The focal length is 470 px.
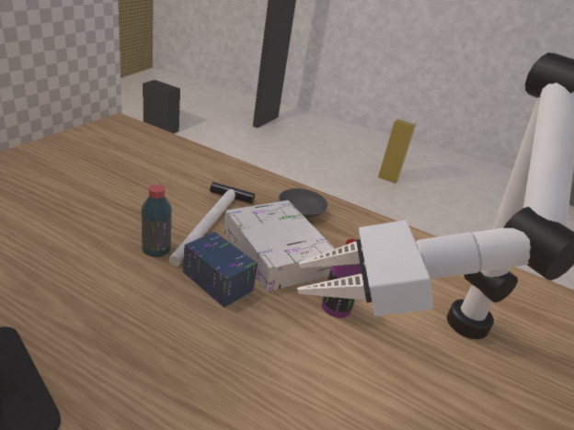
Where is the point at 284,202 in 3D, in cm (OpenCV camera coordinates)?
(-0.6, -2.8, 107.3)

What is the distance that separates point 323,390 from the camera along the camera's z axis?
732 mm

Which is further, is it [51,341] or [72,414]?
[51,341]

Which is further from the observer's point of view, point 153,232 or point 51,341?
point 153,232

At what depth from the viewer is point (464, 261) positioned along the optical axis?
537 mm

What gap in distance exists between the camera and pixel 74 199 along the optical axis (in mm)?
1055

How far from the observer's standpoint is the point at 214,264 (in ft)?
2.743

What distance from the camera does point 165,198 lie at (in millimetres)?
892

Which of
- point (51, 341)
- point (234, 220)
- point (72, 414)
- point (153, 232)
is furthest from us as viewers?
point (234, 220)

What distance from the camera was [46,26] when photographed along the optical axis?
46.01 inches

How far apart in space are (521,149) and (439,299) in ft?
1.235

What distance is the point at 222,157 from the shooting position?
4.414 feet

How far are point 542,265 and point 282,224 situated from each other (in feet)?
1.816

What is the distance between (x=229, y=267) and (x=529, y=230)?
0.482 m

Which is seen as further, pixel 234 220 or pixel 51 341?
pixel 234 220

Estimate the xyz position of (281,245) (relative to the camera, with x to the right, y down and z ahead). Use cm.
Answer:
(-1.1, 6.1, 93.2)

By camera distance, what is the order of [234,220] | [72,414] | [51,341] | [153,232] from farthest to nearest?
1. [234,220]
2. [153,232]
3. [51,341]
4. [72,414]

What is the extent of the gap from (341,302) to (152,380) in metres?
0.348

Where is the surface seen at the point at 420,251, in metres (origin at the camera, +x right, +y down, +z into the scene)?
(0.152, 0.041, 0.547)

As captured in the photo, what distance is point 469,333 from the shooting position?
2.858ft

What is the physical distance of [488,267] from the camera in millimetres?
543

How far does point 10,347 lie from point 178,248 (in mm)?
338

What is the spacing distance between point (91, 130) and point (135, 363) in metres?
0.879
